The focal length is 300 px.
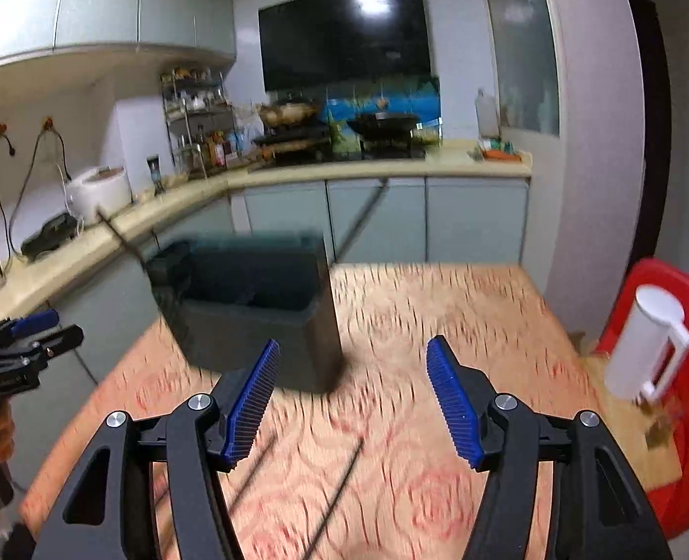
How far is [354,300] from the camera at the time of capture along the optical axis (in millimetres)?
479

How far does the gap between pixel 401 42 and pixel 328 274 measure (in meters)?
1.371

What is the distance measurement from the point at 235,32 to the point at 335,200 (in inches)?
52.08

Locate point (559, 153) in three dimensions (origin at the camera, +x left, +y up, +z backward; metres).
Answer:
(-0.595, 0.348, -0.632)

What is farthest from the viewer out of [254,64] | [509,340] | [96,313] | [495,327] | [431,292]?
[254,64]

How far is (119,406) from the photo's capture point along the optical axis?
30.2cm

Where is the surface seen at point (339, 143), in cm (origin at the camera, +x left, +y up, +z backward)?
(2.9, 73.2, -152.2)

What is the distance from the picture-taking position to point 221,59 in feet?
4.138

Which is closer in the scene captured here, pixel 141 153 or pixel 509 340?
pixel 509 340

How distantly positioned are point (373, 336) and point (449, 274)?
0.666 feet

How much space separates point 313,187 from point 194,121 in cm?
80.3

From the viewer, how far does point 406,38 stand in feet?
3.479

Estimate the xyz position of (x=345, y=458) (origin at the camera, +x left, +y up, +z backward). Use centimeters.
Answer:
(0.0, -16.7, -24.9)

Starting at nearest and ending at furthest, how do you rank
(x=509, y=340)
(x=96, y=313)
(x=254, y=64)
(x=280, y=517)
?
(x=280, y=517) → (x=509, y=340) → (x=96, y=313) → (x=254, y=64)

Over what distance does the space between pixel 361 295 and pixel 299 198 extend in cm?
76.1

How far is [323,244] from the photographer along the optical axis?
28.4cm

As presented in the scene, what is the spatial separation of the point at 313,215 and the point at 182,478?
1.158m

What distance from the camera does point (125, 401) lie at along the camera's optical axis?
12.25 inches

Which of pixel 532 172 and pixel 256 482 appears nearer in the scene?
pixel 256 482

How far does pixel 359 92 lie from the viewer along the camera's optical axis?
1.352m

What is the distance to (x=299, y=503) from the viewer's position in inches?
8.26

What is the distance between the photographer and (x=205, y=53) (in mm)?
1106
